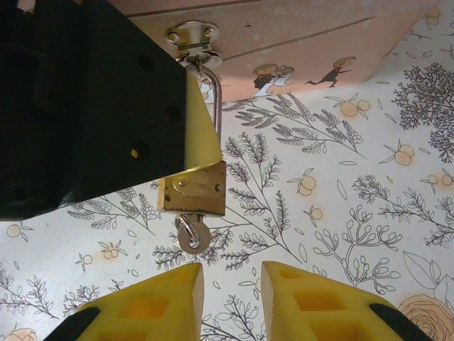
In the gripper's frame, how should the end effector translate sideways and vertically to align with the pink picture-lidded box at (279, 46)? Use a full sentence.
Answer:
To line the gripper up with the pink picture-lidded box at (279, 46) in its own frame, it should move 1.0 inches right and 2.7 inches up.
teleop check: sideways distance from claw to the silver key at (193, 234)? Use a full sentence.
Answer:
The left/right gap between the gripper fingers and the silver key at (193, 234) measures 0.6 inches left.
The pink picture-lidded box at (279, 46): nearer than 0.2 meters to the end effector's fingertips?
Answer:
Yes.
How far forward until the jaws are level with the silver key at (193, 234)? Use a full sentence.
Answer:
Along the gripper's pointing direction, the silver key at (193, 234) lies ahead of the fingertips by 0.9 inches.
